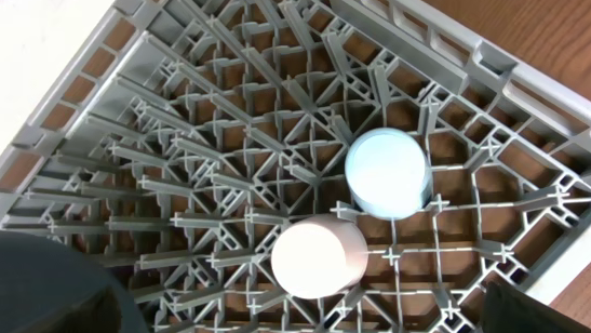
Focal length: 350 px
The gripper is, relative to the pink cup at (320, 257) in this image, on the left.
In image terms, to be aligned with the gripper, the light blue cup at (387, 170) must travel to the left.
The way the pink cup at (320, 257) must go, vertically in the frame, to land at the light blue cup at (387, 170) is up.
